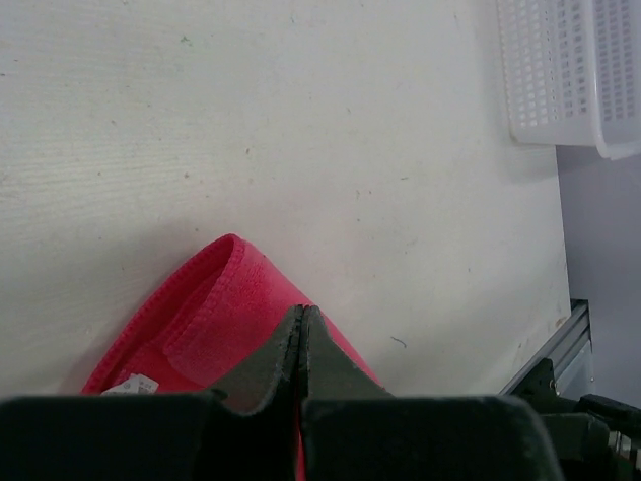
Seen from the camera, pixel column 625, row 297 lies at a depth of 0.636 meters.
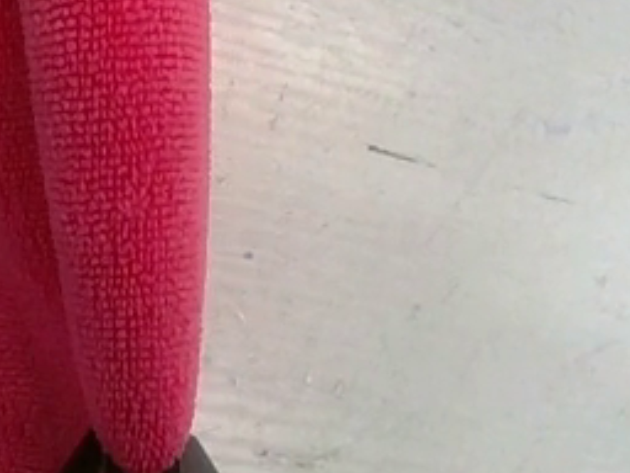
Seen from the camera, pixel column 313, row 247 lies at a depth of 0.178 meters.
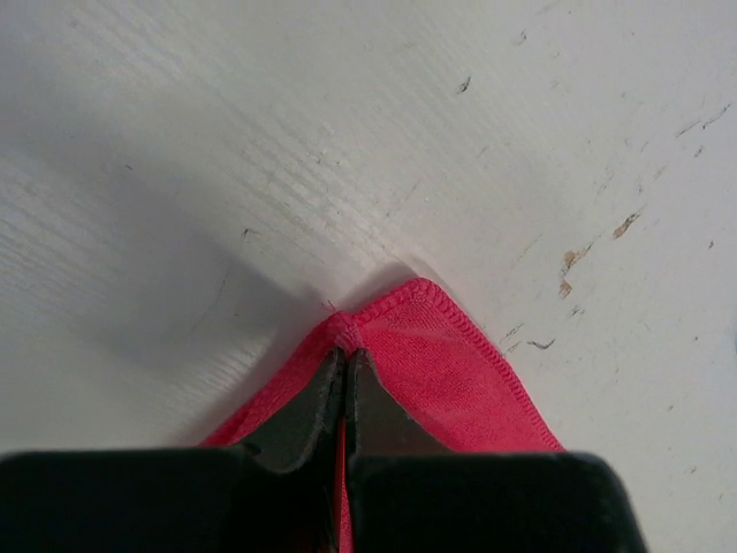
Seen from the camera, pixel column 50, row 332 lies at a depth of 0.131 meters.
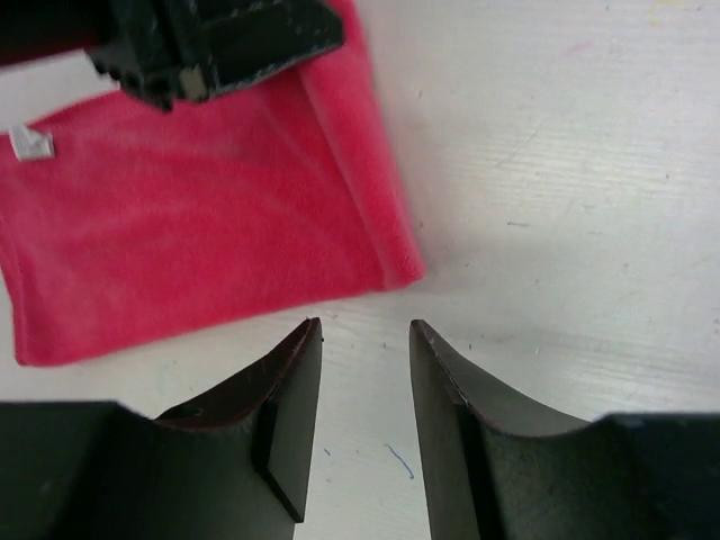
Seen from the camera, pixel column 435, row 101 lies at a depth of 0.221 meters.
